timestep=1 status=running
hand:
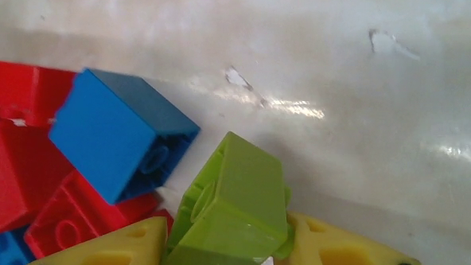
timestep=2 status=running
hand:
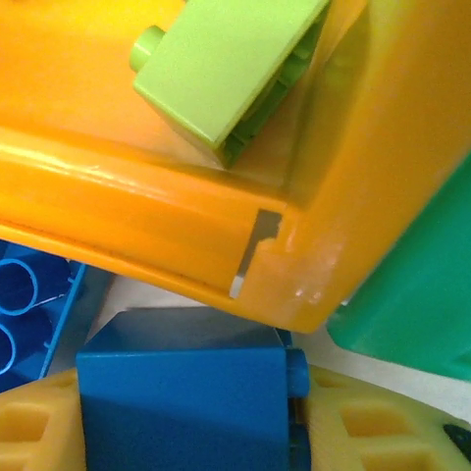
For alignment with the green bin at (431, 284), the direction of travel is right.
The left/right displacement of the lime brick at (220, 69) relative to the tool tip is 0.005 meters to the right.
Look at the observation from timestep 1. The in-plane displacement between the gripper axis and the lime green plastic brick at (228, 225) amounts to 0.002 meters to the right and 0.015 meters up.
